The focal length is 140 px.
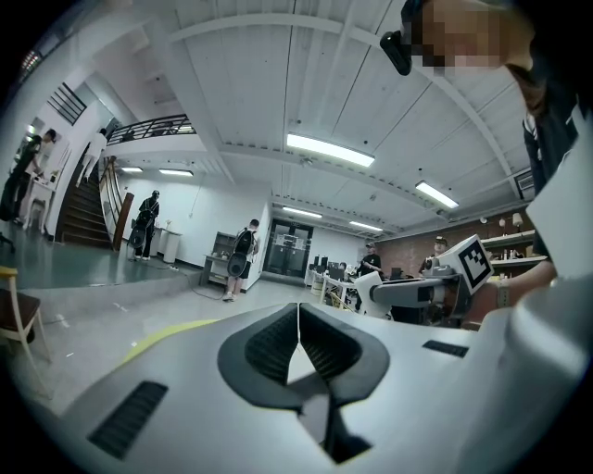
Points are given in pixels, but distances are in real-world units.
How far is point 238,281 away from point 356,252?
4056mm

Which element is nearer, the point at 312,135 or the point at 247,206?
the point at 312,135

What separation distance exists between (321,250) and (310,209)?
1.437m

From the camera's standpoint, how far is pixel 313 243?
15.530 ft

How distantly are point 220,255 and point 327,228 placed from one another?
3.478 m

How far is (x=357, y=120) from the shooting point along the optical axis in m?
1.473

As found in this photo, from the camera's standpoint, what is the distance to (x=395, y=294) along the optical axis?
0.155 m

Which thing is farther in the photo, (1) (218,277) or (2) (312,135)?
(1) (218,277)

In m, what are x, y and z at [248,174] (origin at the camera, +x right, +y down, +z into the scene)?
(-1.232, -1.605, 3.344)

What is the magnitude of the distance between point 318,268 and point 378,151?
3545mm

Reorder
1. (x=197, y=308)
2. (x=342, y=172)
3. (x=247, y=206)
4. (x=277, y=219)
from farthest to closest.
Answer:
(x=277, y=219), (x=247, y=206), (x=342, y=172), (x=197, y=308)

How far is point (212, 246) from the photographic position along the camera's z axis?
314.2cm

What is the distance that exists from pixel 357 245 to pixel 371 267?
2.237 metres

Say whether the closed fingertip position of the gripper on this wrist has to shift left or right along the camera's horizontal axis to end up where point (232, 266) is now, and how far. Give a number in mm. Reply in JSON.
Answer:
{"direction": "left", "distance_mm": 1224}

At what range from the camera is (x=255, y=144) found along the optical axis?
89.56 inches

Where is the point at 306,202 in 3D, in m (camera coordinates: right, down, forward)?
(0.314, -1.103, 4.424)

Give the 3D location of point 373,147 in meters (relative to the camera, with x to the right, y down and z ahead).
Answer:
(1.226, -1.411, 1.836)

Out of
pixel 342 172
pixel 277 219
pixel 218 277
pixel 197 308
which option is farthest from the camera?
pixel 277 219

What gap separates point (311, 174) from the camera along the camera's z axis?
2933 millimetres

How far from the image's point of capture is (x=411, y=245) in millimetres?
4127

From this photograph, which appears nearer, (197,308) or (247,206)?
(197,308)

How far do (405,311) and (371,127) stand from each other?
2.275 meters

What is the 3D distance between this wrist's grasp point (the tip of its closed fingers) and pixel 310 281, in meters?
4.827

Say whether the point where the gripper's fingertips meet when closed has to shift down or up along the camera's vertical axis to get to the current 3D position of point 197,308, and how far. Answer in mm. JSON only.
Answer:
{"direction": "down", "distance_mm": 1052}

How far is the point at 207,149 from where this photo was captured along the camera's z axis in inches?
84.16

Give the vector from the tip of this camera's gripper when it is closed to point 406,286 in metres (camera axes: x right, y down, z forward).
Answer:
(0.134, 0.012, 0.039)

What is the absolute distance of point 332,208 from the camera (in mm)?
4513
